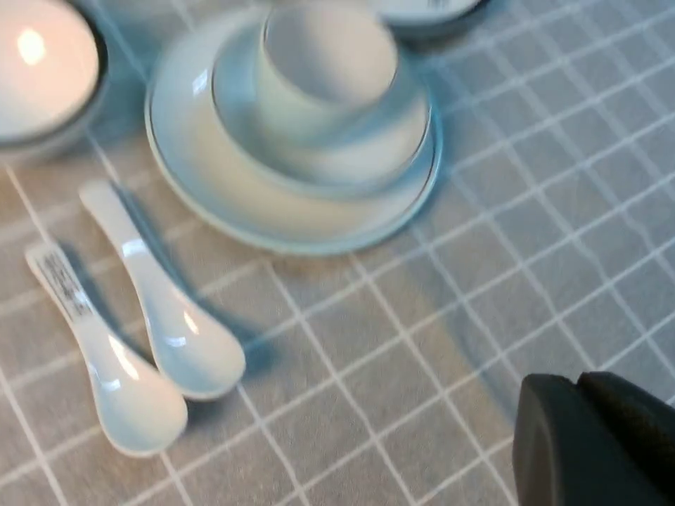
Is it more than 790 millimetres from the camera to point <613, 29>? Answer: no
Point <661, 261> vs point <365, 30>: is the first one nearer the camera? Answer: no
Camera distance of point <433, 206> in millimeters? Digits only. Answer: 411
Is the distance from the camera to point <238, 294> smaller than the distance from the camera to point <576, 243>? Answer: yes
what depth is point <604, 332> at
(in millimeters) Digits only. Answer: 405
